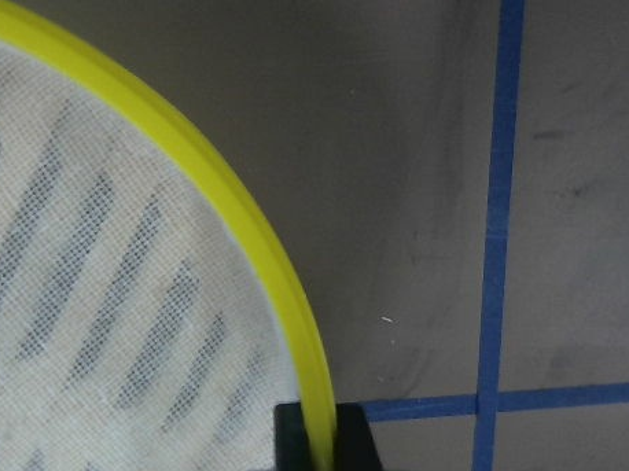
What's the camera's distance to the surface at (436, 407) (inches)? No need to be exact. It's 11in away.
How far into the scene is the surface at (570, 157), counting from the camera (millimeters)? It's about 273mm away.
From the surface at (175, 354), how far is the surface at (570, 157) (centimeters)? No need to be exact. About 19cm apart.
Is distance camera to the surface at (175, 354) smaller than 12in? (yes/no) yes
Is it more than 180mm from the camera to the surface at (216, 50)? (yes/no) yes
